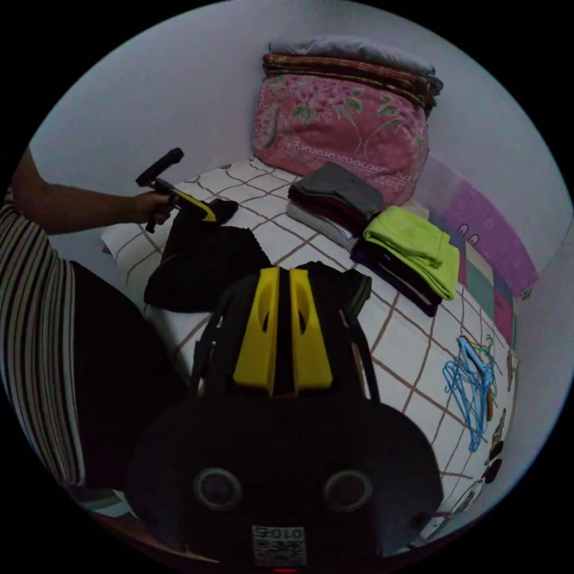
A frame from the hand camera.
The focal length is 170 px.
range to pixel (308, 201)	22.3 inches
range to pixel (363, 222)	20.3 inches
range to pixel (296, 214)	25.2 inches
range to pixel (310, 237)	24.0 inches
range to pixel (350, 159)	24.8 inches
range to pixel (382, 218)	19.6 inches
